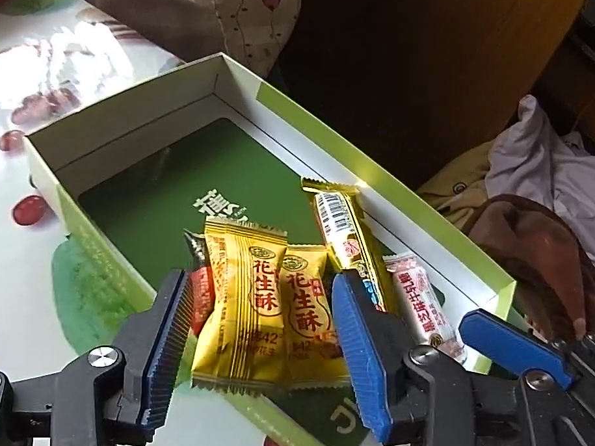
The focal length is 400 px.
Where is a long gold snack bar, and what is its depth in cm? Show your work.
Position in the image: (335, 203)
Edge pixels: (330, 253), (372, 235)
Size in pixels = √((372 − 330)² + (253 − 235)²) = 46 px
Actual size ≈ 2.4 cm
Distance = focal length × actual size ÷ size in pixels = 400 × 2.4 ÷ 46 = 20.9 cm
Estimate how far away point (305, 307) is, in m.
0.173
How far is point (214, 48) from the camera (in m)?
0.599
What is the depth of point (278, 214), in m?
0.230
